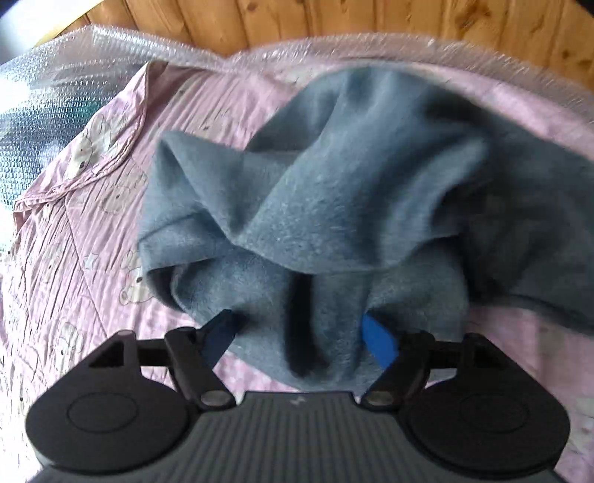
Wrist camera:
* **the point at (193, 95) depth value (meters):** 0.329
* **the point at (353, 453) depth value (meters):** 0.043
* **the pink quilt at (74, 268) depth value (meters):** 0.236
